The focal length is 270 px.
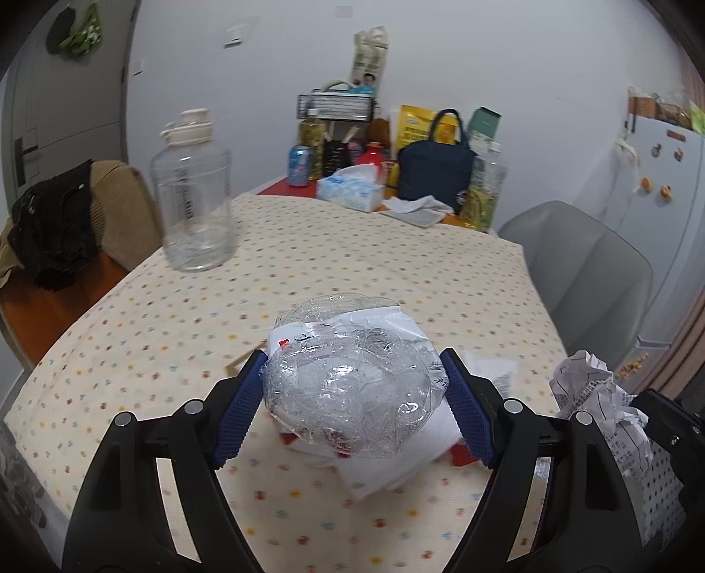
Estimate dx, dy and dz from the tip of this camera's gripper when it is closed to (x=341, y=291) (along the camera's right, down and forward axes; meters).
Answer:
(-0.014, -0.023, 0.223)

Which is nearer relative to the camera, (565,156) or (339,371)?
(339,371)

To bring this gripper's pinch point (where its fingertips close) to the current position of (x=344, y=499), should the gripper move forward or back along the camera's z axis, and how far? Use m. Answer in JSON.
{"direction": "forward", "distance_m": 0.020}

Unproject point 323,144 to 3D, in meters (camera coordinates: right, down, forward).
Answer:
(-0.091, -0.439, 0.785)

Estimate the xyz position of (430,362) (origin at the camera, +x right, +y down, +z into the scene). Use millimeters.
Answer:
(31, 32, 101)

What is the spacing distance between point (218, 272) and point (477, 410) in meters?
0.368

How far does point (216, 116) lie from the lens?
927 millimetres

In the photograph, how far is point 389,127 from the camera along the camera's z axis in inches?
33.99

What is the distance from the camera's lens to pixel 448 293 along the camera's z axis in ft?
1.248

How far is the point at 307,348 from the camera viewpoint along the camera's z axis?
106mm

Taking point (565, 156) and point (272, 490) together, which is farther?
point (565, 156)

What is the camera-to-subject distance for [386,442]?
3.26 inches

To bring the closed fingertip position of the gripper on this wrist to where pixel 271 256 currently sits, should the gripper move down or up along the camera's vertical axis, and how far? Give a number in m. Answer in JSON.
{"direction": "up", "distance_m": 0.074}

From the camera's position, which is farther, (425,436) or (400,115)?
(400,115)

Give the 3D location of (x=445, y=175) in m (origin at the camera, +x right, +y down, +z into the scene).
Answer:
(0.244, -0.279, 0.643)

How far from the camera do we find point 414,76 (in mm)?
761

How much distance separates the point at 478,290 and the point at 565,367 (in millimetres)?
310

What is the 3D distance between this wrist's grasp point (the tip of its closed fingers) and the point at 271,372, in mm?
45

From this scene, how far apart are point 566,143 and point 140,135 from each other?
6.934ft

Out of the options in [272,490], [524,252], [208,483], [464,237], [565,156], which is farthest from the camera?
[565,156]

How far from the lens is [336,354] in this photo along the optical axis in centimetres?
10.3

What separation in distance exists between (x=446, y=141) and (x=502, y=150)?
315 mm

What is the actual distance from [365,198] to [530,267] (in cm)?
46.5

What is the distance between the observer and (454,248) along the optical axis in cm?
51.2

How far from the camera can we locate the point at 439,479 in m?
0.166

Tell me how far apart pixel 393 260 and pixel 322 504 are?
36.2 centimetres

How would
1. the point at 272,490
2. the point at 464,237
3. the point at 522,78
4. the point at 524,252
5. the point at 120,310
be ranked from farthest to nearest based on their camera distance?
the point at 522,78 → the point at 524,252 → the point at 464,237 → the point at 120,310 → the point at 272,490
